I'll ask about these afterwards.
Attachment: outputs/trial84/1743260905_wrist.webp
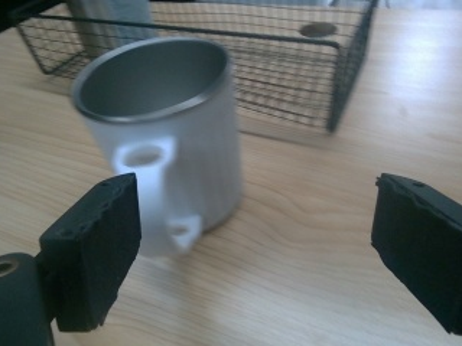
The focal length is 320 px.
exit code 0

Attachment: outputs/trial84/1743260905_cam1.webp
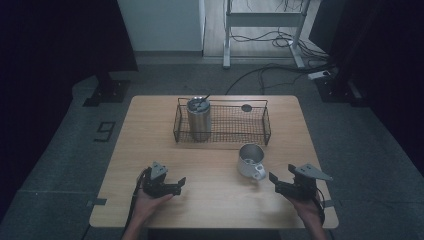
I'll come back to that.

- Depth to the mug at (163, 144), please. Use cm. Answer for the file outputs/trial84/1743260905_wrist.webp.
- 14.1 cm.
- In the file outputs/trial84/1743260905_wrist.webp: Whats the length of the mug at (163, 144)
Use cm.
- 12.9 cm.
